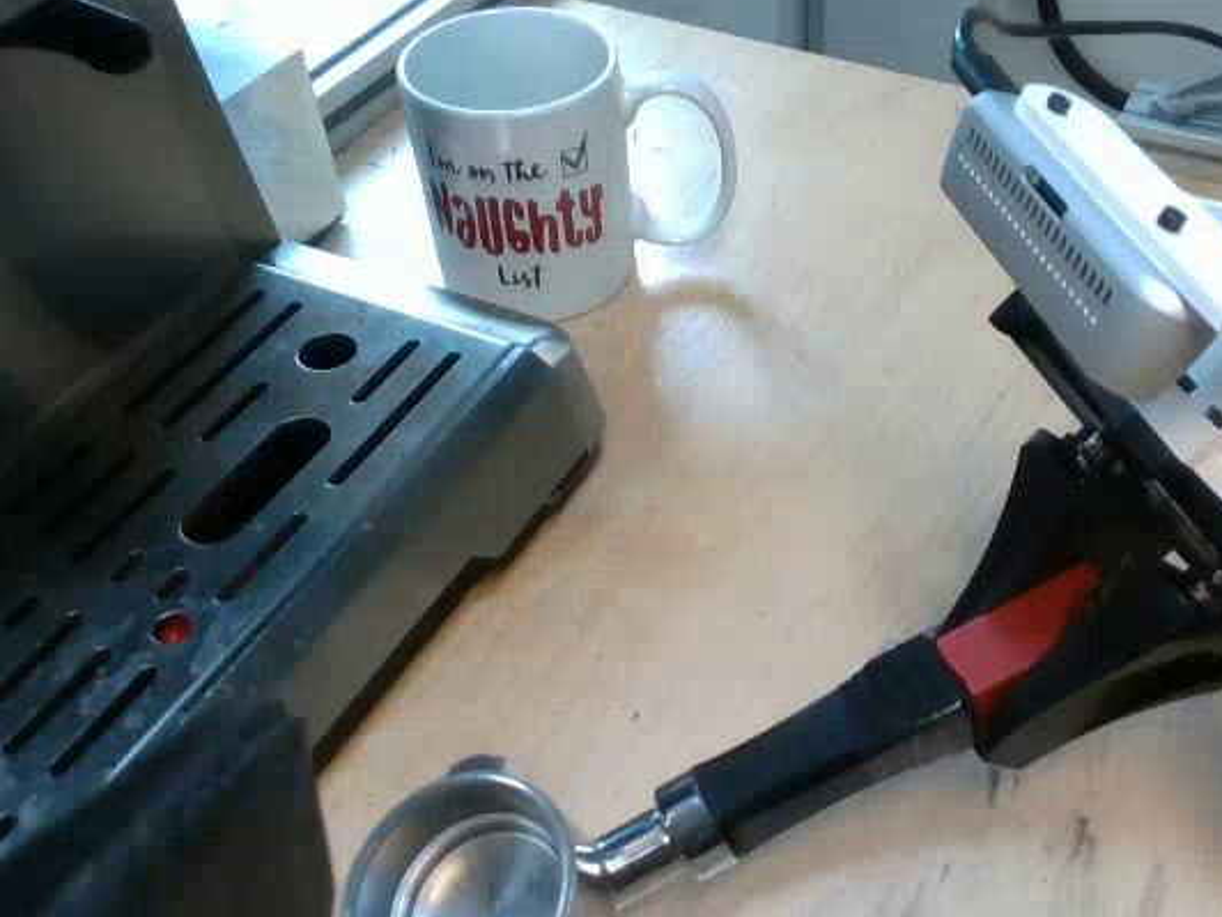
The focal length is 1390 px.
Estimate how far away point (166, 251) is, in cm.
46.3
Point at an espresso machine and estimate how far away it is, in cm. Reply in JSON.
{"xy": [272, 451], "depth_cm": 42.9}
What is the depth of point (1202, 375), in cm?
31.6
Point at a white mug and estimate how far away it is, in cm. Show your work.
Position in the image: (529, 235)
Edge pixels: (541, 11), (609, 297)
Size in the image = sqrt((609 - 541)^2 + (297 - 11)^2) = 294 px
Physical size: about 11.3 cm
Distance = focal length * physical size / size in the image = 1390 * 11.3 / 294 = 53.4 cm
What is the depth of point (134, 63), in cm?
41.4
